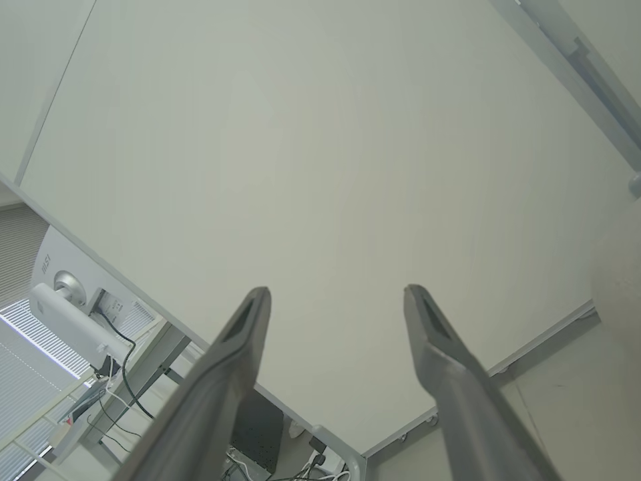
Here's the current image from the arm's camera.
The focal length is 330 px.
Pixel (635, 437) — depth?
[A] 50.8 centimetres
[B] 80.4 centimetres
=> [A] 50.8 centimetres
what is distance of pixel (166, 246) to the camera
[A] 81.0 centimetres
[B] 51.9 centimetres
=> [A] 81.0 centimetres
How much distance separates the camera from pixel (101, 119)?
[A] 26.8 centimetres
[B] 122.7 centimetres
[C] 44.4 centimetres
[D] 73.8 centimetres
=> [D] 73.8 centimetres
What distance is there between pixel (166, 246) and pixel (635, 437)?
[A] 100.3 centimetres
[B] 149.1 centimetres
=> [A] 100.3 centimetres
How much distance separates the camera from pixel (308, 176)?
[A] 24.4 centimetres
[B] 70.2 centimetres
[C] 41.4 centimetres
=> [B] 70.2 centimetres
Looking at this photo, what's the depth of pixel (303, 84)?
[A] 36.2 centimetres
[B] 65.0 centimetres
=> [B] 65.0 centimetres
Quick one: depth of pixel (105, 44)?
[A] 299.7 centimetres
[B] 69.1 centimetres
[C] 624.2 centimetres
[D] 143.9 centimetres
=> [B] 69.1 centimetres
